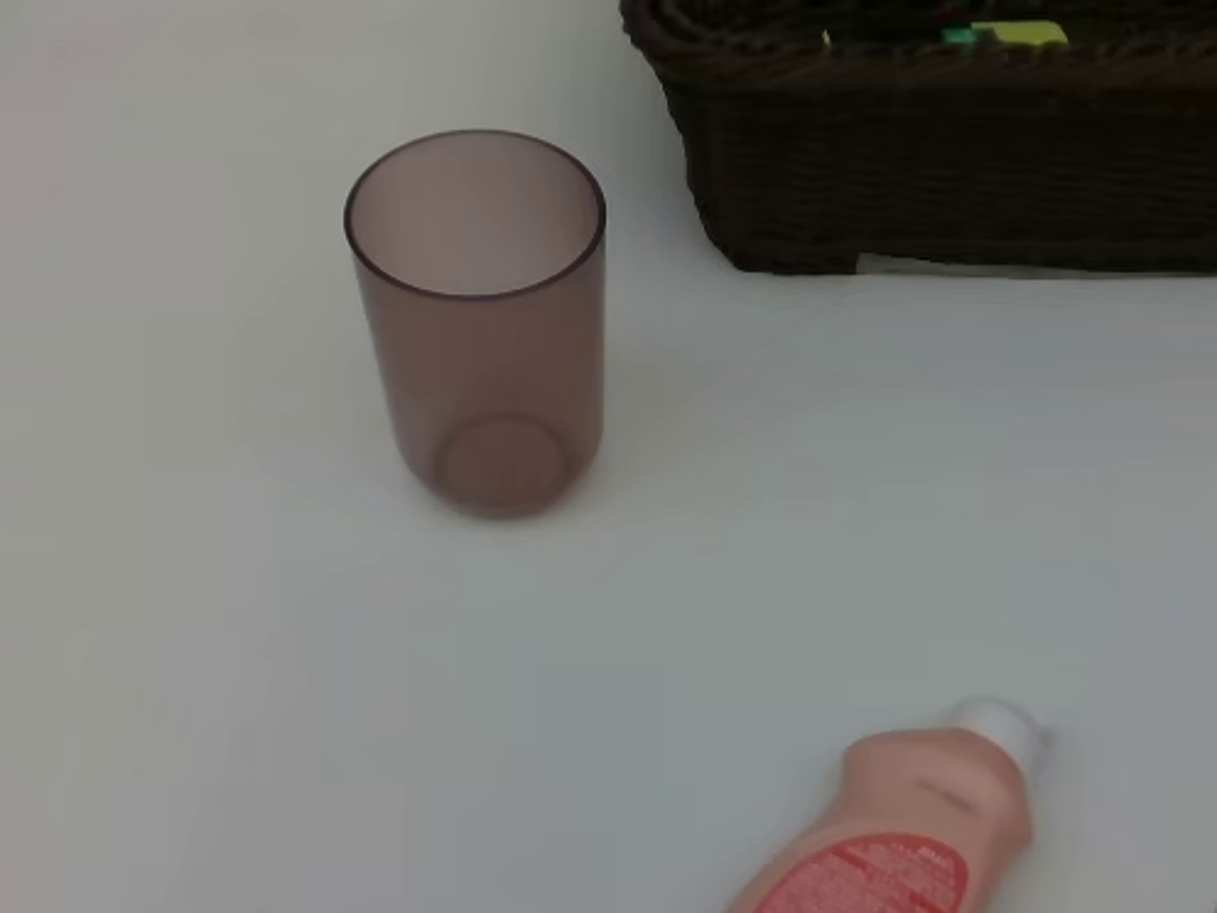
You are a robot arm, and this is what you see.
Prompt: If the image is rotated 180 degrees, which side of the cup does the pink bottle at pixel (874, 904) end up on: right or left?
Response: left

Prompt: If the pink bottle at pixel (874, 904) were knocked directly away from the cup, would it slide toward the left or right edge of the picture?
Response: right

